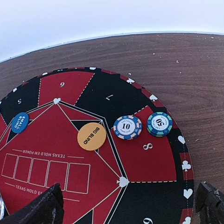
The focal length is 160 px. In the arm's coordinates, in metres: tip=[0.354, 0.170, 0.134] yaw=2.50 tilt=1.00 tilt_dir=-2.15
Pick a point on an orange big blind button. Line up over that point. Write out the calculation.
Orange big blind button: pixel (91, 136)
Going straight down, the gripper lands at: (139, 200)
Offset right in the image ≈ -0.073 m
Offset up in the image ≈ 0.098 m
Image right, in the arm's axes = (cos(yaw), sin(yaw)) = (cos(2.50), sin(2.50)) = (-0.801, 0.598)
Image up, in the arm's axes = (-sin(yaw), cos(yaw)) = (-0.598, -0.801)
Move = offset right × image right + offset up × image up = -0.073 × (-0.801, 0.598) + 0.098 × (-0.598, -0.801) = (0.000, -0.122) m
Target = tip + move = (0.354, 0.170) + (0.000, -0.122) = (0.354, 0.048) m
Distance to move = √(0.000² + (-0.122)²) = 0.122 m
Lined up already (within 0.02 m)? 0.122 ≥ 0.02, so no
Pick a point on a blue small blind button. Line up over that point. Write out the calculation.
Blue small blind button: pixel (19, 122)
Going straight down, the gripper lands at: (139, 200)
Offset right in the image ≈ -0.238 m
Offset up in the image ≈ 0.128 m
Image right, in the arm's axes = (cos(yaw), sin(yaw)) = (cos(2.50), sin(2.50)) = (-0.801, 0.598)
Image up, in the arm's axes = (-sin(yaw), cos(yaw)) = (-0.598, -0.801)
Move = offset right × image right + offset up × image up = -0.238 × (-0.801, 0.598) + 0.128 × (-0.598, -0.801) = (0.114, -0.245) m
Target = tip + move = (0.354, 0.170) + (0.114, -0.245) = (0.468, -0.075) m
Distance to move = √(0.114² + (-0.245)²) = 0.270 m
Lined up already (within 0.02 m)? 0.270 ≥ 0.02, so no
